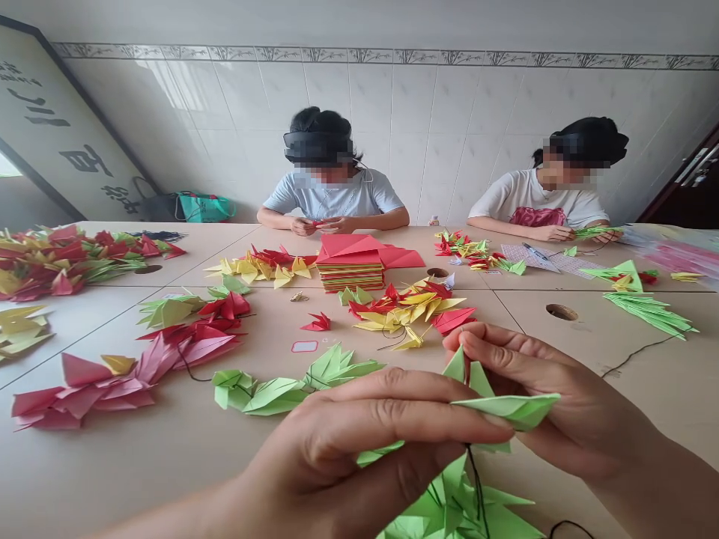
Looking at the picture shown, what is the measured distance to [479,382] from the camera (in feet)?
0.390

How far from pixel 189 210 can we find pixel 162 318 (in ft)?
6.361

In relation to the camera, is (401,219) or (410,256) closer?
(410,256)

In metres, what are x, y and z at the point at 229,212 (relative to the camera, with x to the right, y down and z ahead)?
(-1.030, -0.610, 2.034)

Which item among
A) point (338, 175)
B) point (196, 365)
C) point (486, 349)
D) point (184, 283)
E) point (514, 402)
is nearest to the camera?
point (514, 402)

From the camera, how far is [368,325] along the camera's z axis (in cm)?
39.3

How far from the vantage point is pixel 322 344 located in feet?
1.247

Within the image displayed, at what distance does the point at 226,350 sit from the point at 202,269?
1.288 feet

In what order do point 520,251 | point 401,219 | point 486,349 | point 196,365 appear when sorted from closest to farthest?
point 486,349
point 196,365
point 520,251
point 401,219

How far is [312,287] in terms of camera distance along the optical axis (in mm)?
535

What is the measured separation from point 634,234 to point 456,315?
2.954 feet

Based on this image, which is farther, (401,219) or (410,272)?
(401,219)

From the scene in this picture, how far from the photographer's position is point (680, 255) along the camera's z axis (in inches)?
22.00

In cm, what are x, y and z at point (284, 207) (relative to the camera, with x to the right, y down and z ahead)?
(-29.4, -33.2, 99.0)

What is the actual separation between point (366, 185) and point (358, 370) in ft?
2.812

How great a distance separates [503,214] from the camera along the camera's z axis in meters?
0.951

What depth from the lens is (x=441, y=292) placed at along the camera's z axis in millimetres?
464

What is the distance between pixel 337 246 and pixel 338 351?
0.289 m

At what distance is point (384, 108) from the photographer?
4.781ft

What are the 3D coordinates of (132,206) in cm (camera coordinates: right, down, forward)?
(-167.5, -62.4, 196.2)

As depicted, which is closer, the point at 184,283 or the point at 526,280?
the point at 526,280

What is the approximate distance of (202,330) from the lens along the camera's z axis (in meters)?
0.395

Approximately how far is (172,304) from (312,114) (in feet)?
2.277
